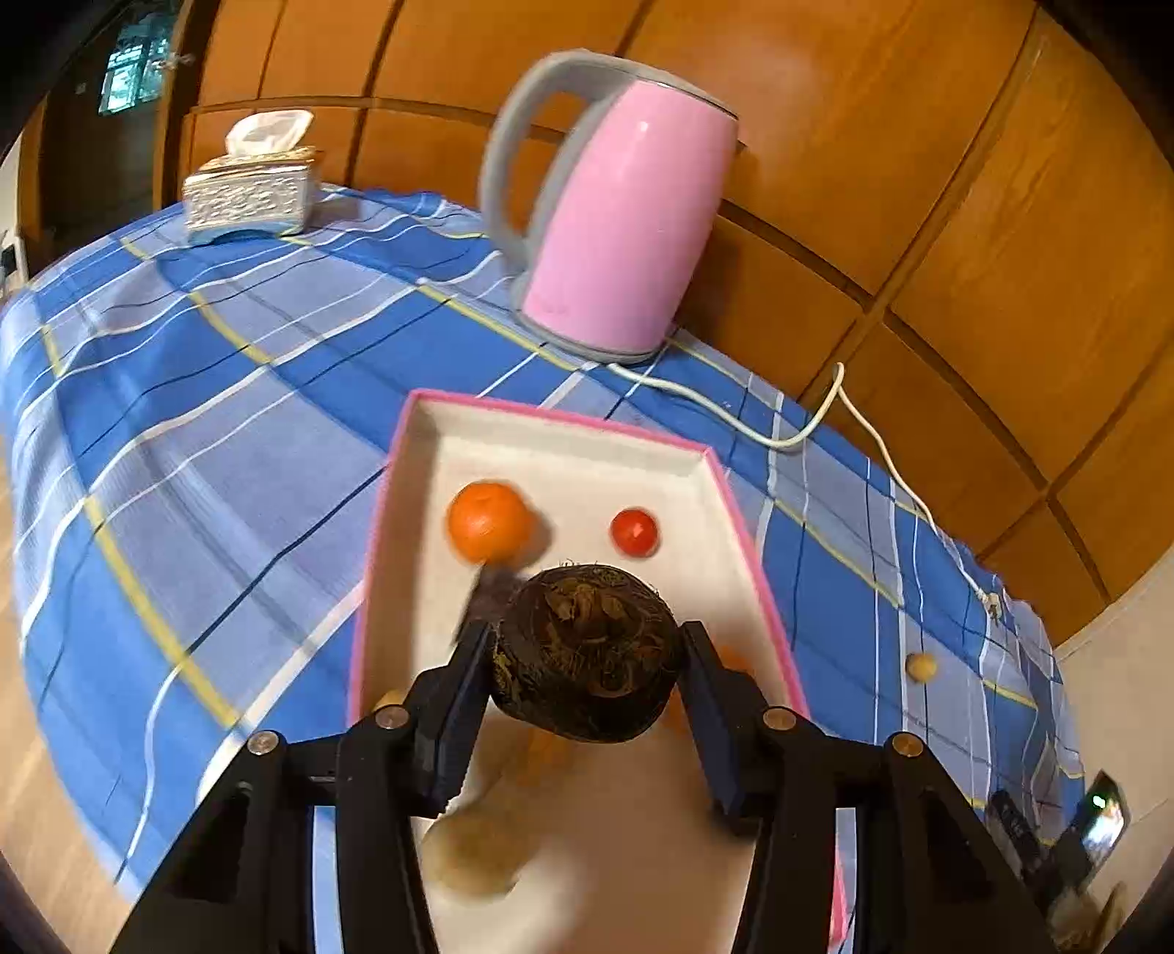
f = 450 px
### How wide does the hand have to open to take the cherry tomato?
1.0 inches

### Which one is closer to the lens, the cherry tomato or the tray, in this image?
the tray

